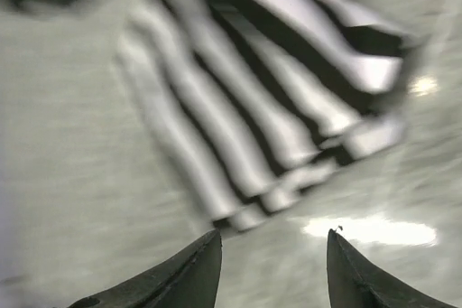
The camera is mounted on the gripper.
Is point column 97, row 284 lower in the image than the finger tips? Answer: Yes.
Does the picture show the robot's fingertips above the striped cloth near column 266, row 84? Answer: No.
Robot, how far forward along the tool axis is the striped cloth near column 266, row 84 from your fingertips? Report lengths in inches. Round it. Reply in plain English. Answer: Ignoring sideways offset, the striped cloth near column 266, row 84 is ahead of the fingertips along the tool axis by 5in.
